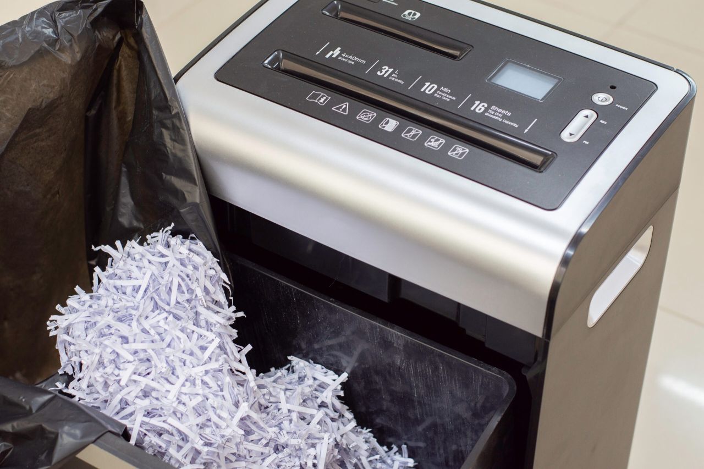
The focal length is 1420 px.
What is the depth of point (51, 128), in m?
1.101
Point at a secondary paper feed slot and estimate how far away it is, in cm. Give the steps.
Position in the image: (411, 110)
Edges: (269, 57), (548, 160)
Span in pixels = √((548 − 269)² + (160 − 57)²) = 297 px
Actual span ≈ 21.8 cm
Depth = focal length × actual span / span in pixels = 1420 × 21.8 / 297 = 104.2 cm
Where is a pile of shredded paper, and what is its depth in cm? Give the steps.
Position in the image: (198, 370)
Edges: (77, 291), (412, 465)
Span in pixels = √((412 − 77)² + (465 − 291)²) = 377 px
Actual span ≈ 28.2 cm
Depth = focal length × actual span / span in pixels = 1420 × 28.2 / 377 = 106.2 cm
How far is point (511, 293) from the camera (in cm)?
96.8
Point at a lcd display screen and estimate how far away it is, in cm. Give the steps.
Position in the image: (524, 79)
Edges: (493, 72), (555, 86)
Span in pixels = √((555 − 493)² + (86 − 72)²) = 64 px
Actual span ≈ 4.7 cm
Depth = focal length × actual span / span in pixels = 1420 × 4.7 / 64 = 104.3 cm
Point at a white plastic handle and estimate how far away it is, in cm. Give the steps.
Position in the image: (620, 278)
Edges: (586, 325), (652, 227)
Span in pixels = √((652 − 586)² + (325 − 227)²) = 118 px
Actual span ≈ 9.1 cm
Depth = focal length × actual span / span in pixels = 1420 × 9.1 / 118 = 109.5 cm
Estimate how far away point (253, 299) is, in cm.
114.3
